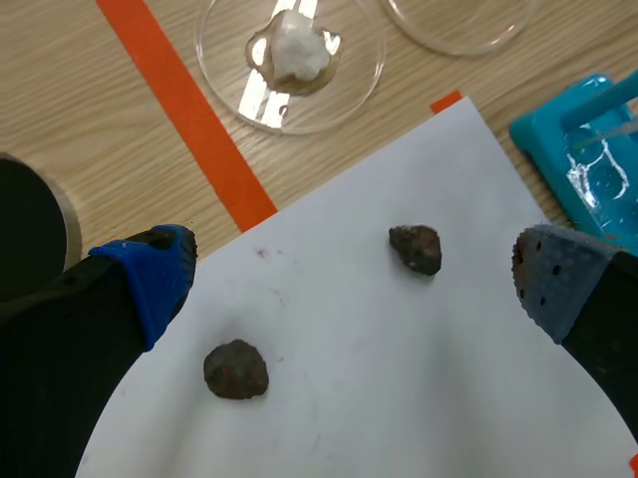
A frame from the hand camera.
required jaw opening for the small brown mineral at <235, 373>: 1.0 inches.
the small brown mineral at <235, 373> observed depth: 6.2 inches.
